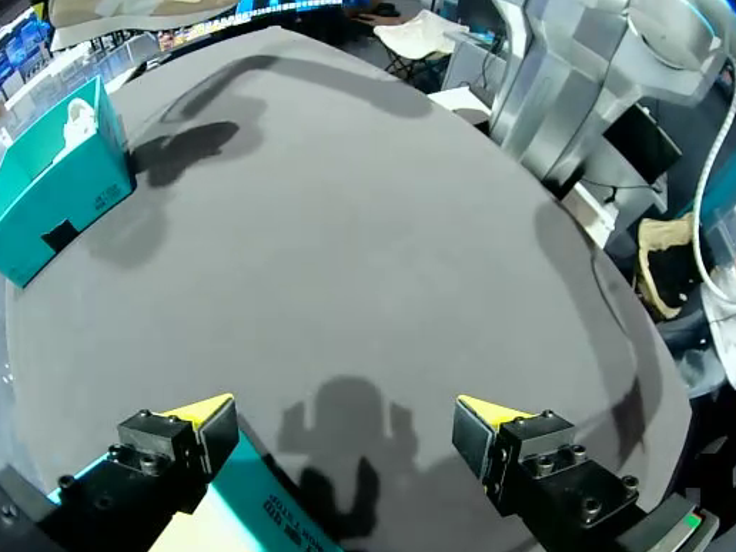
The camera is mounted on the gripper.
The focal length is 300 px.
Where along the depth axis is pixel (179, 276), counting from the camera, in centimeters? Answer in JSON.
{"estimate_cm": 32.3}
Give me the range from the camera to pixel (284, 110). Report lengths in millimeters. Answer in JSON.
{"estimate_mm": 493}
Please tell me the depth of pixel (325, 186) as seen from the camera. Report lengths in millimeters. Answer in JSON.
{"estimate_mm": 412}
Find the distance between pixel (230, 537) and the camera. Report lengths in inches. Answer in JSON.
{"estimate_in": 4.2}
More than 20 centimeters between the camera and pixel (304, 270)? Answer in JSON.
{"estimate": true}
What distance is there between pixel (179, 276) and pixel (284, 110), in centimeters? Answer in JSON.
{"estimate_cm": 36.4}
